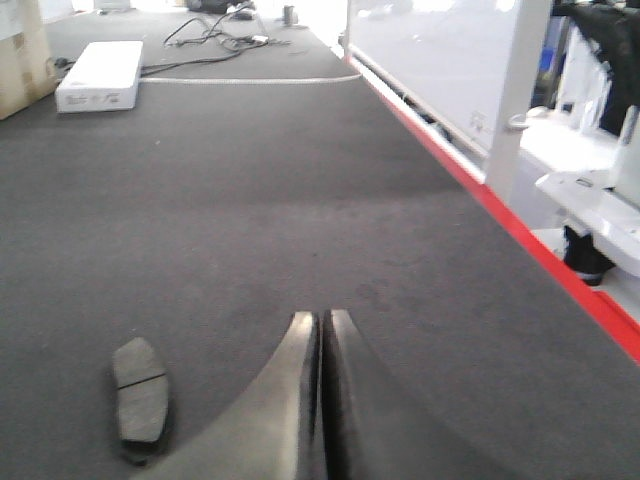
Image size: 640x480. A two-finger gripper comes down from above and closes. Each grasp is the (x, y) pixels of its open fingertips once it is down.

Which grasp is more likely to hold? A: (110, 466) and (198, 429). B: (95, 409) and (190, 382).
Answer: B

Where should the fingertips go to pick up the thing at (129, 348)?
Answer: [[102, 407], [183, 384]]

